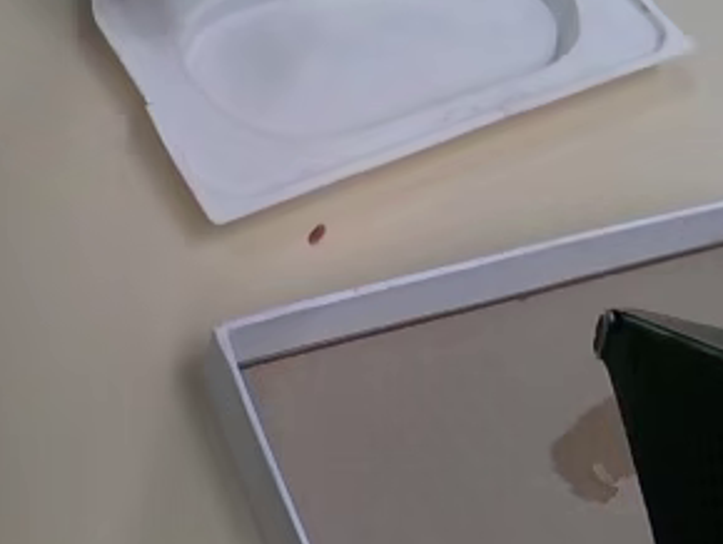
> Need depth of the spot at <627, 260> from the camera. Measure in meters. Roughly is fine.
Roughly 0.28 m.
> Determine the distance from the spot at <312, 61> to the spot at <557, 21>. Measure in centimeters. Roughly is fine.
Roughly 9 cm.
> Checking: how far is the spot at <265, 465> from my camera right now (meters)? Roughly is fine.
Roughly 0.20 m.
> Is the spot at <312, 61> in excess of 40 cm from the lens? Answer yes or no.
No.
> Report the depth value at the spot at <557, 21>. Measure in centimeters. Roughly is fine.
Roughly 33 cm.
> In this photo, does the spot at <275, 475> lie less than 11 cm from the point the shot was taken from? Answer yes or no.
No.
